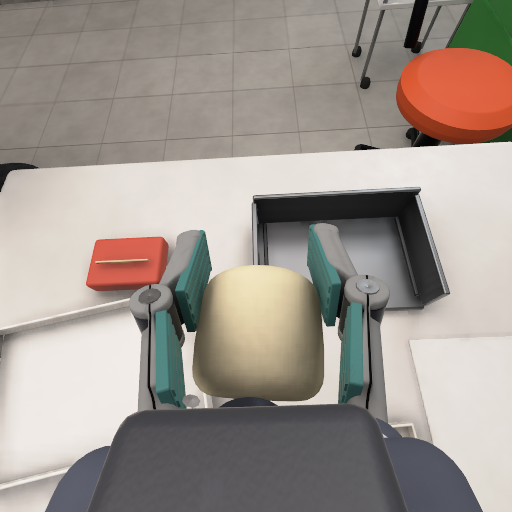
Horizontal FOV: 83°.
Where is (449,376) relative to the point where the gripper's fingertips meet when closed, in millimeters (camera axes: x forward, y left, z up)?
(334, -317, -195)

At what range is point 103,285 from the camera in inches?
20.94

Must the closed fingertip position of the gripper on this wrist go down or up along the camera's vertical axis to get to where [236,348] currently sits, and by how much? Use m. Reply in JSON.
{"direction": "down", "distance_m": 0.029}

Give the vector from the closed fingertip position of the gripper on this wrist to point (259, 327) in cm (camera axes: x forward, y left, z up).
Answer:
(-3.4, 0.0, -2.3)

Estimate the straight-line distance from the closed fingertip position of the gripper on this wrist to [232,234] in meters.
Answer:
0.472

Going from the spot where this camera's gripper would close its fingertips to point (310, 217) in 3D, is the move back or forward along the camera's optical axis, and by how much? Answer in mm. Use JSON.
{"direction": "forward", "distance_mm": 441}

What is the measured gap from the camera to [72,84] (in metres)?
1.992

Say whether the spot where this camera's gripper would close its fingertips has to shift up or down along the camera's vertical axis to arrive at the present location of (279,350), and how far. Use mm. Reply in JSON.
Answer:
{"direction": "down", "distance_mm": 30}

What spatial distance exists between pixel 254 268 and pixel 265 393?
1.80 inches

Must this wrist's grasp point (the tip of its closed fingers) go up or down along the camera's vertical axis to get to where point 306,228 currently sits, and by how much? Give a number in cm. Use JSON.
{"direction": "up", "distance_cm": 5.9}

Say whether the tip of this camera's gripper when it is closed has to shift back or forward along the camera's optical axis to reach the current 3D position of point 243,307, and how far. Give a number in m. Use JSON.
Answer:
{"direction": "back", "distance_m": 0.030}

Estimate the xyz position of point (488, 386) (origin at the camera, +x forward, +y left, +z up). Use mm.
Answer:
(462, -375, -210)

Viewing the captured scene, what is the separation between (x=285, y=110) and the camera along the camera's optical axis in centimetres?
178.5

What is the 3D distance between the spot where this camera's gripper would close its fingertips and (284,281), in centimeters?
2.7

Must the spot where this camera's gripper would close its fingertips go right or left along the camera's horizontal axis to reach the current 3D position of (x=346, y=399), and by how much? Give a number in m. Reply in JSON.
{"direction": "right", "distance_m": 0.023}

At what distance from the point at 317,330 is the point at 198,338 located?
0.048 m

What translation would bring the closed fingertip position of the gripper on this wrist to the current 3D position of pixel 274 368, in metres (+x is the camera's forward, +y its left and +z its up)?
(-0.039, -0.005, -0.035)

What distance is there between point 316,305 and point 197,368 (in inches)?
2.10

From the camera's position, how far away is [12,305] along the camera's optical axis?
56.3 centimetres

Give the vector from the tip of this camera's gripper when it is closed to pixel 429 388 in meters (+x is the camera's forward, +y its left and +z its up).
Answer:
(0.329, -0.280, -0.212)
